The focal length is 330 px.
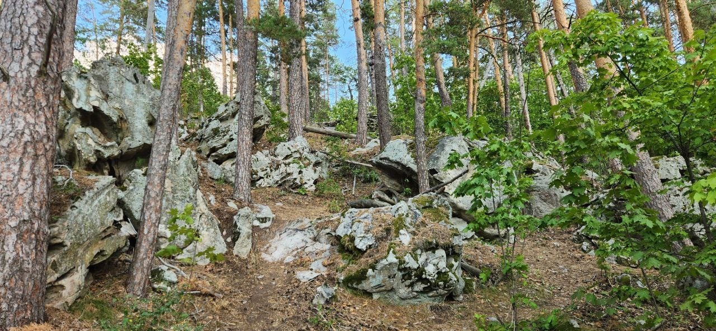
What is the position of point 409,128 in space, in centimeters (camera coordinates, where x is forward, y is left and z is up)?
(1756, -272, 196)

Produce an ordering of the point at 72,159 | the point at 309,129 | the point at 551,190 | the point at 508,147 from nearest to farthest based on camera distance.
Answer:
the point at 508,147 → the point at 72,159 → the point at 551,190 → the point at 309,129

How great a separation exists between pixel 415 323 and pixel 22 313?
4.62m

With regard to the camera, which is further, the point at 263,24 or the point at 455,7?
the point at 455,7

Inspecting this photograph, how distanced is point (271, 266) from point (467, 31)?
34.4 ft

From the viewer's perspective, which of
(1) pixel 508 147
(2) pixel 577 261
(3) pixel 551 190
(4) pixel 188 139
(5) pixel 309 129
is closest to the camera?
(1) pixel 508 147

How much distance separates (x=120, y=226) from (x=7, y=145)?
2.47 metres

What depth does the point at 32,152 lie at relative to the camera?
3.40m

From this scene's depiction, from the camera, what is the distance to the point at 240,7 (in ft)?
36.3

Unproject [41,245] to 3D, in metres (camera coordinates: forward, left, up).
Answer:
(3.45, 3.31, -0.83)

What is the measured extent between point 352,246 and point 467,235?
3.77 m

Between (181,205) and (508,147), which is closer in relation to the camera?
(508,147)

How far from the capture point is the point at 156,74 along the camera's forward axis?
509 inches

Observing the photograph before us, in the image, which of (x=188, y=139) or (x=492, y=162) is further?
(x=188, y=139)

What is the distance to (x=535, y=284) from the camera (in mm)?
6676

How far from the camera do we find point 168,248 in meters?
3.90

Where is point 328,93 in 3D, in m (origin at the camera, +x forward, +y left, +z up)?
(45.31, 4.11, 9.83)

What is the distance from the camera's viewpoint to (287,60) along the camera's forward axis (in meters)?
9.88

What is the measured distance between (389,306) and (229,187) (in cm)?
617

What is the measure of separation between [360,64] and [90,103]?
32.7 feet

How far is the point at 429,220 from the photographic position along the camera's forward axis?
6309mm

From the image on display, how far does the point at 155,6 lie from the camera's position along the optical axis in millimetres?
17250

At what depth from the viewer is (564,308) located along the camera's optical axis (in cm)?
535
